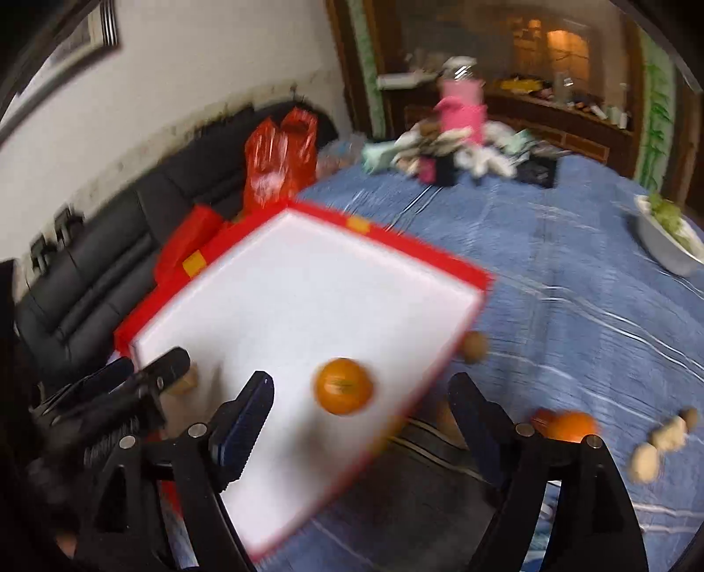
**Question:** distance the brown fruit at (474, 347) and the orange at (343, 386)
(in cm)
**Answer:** 8.4 cm

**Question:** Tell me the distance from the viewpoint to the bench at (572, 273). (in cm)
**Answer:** 19.8 cm

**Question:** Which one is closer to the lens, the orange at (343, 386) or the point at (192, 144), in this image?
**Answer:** The orange at (343, 386)

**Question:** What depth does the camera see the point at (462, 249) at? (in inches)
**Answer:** 9.5 in

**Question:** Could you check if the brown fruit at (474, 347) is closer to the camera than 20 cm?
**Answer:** Yes

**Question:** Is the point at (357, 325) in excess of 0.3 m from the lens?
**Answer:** No

